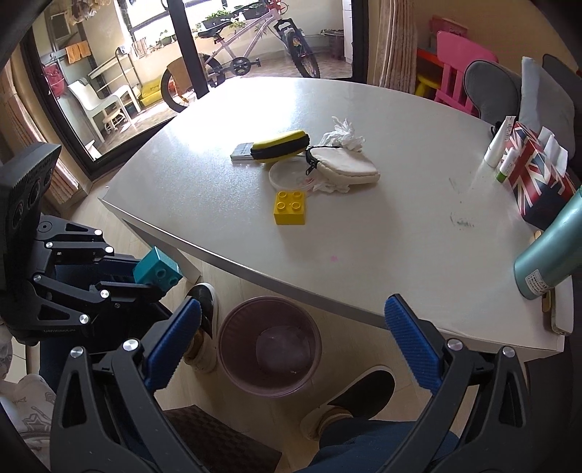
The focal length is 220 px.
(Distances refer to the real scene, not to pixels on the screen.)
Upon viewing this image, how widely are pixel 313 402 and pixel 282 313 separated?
0.279 meters

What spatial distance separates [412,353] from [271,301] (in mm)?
400

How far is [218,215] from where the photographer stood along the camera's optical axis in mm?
268

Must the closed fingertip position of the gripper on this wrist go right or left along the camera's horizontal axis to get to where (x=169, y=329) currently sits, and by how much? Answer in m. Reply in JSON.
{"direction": "left", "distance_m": 0.053}

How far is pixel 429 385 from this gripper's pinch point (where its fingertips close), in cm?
8.9

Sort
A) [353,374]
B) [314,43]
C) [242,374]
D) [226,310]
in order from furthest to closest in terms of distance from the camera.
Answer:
[314,43] > [226,310] > [353,374] > [242,374]

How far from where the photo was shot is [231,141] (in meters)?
0.358

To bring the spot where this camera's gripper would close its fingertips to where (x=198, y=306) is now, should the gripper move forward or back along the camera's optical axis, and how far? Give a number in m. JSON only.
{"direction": "back", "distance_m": 0.023}

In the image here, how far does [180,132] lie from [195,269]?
45.7 cm

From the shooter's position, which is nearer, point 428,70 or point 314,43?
point 428,70

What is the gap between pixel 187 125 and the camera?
1.422 feet

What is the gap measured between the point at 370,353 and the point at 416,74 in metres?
1.509

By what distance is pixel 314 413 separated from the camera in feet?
1.419

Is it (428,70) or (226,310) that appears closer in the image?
(226,310)

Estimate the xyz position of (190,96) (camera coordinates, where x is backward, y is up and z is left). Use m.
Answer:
(-1.330, 1.052, 0.769)

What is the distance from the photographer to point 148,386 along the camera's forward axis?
2.09 inches

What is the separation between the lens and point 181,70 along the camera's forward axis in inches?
43.07

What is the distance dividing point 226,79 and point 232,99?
3.893ft

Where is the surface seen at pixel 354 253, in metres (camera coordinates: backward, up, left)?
(-0.220, -0.017, -0.064)

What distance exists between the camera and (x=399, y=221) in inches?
9.18

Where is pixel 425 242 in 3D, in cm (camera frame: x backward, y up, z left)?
(-21.5, -0.7, -14.7)

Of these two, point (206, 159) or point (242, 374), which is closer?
point (206, 159)

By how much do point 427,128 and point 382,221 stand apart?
0.870 ft

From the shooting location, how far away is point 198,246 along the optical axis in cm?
24.6

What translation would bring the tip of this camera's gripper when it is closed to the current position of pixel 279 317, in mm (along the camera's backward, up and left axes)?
(-435, -179, 32)

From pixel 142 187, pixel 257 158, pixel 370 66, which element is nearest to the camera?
pixel 257 158

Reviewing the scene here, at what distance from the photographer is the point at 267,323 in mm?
578
